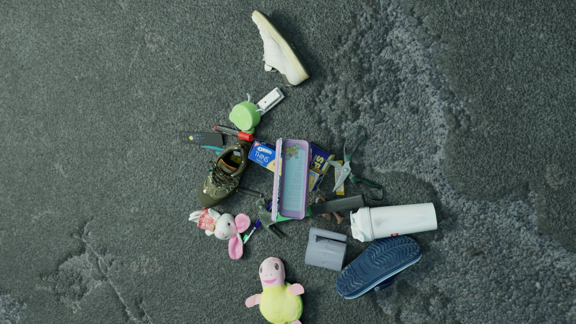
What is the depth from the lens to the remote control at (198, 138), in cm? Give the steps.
Edges: (179, 138), (223, 139)
Actual size across the view ~ 13.5 cm
Apparent size = sqrt((223 - 179)**2 + (139 - 138)**2) = 44 px
Focal length ~ 410 px
Depth = focal length * actual size / apparent size = 410 * 13.5 / 44 = 125.8 cm
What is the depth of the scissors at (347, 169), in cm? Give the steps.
Edges: (356, 125), (379, 200)
Actual size across the view ~ 21.7 cm
Apparent size = sqrt((379 - 356)**2 + (200 - 125)**2) = 78 px
Depth = focal length * actual size / apparent size = 410 * 21.7 / 78 = 114.1 cm
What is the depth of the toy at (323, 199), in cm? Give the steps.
Edges: (315, 197), (340, 223)
Actual size across the view ~ 10.2 cm
Apparent size = sqrt((340 - 315)**2 + (223 - 197)**2) = 36 px
Depth = focal length * actual size / apparent size = 410 * 10.2 / 36 = 116.2 cm
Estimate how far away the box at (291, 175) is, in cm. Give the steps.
Edges: (294, 139), (288, 218)
Actual size across the view ~ 20.2 cm
Apparent size = sqrt((294 - 288)**2 + (218 - 139)**2) = 79 px
Depth = focal length * actual size / apparent size = 410 * 20.2 / 79 = 104.8 cm
